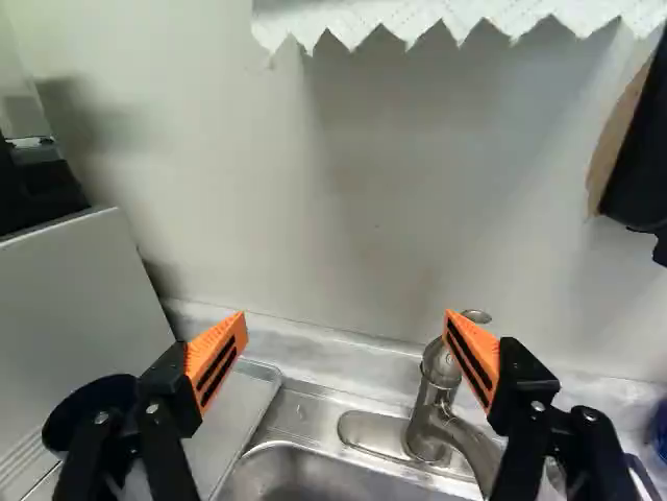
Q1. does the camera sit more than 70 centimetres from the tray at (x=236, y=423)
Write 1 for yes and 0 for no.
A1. 0

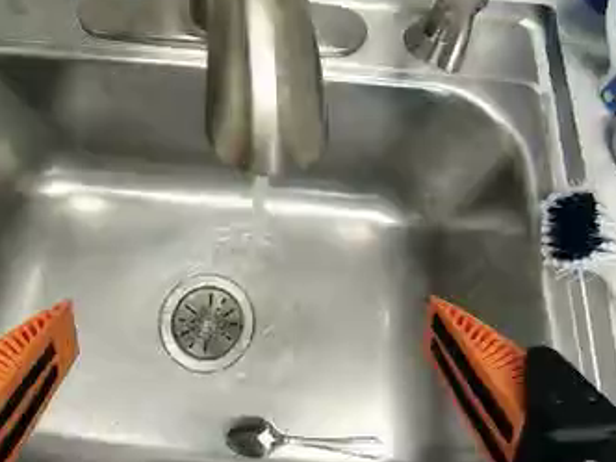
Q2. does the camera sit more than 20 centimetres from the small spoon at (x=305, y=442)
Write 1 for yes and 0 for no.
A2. 1

